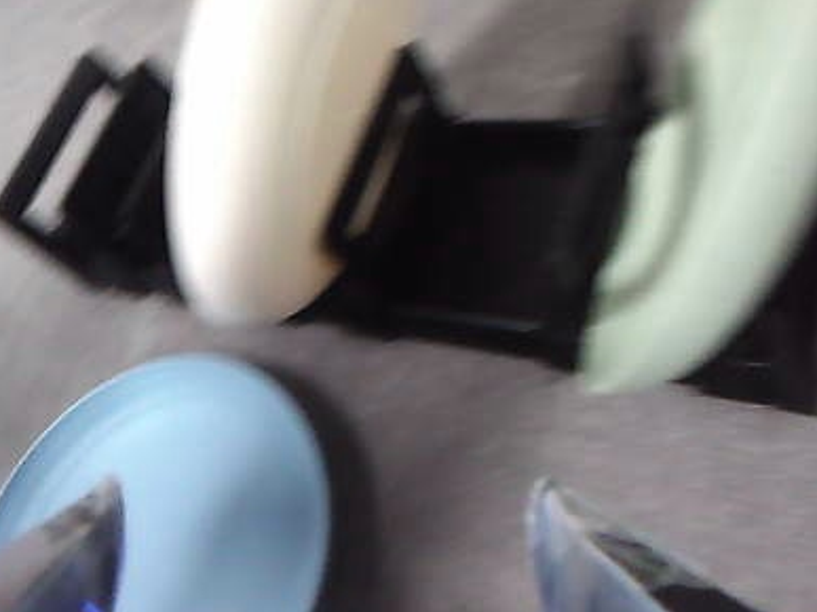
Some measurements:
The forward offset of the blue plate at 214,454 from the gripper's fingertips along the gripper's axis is 28cm.
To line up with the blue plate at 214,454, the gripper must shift left.
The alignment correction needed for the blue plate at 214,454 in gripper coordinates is 6cm to the left and 15cm down.
